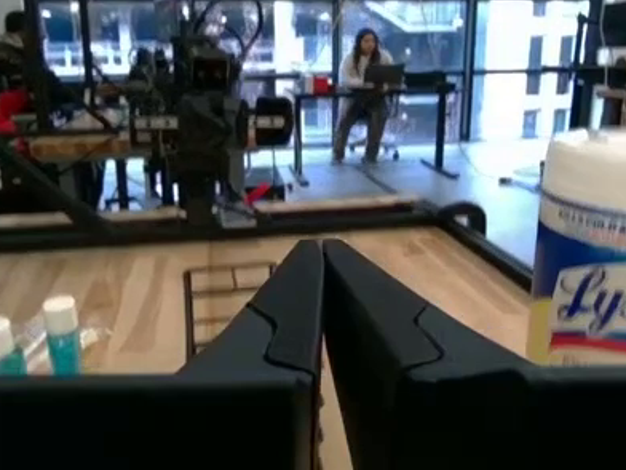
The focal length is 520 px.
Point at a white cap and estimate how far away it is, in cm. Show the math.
Location: (61, 304)
Edge pixels: (56, 296), (63, 333)
Size in the image = sqrt((63 - 56)^2 + (333 - 296)^2) = 38 px
True size: about 2.7 cm
Distance = focal length * true size / size in the image = 520 * 2.7 / 38 = 36.9 cm
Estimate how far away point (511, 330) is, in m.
0.50
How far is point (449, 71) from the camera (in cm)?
487.3
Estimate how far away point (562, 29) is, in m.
4.87
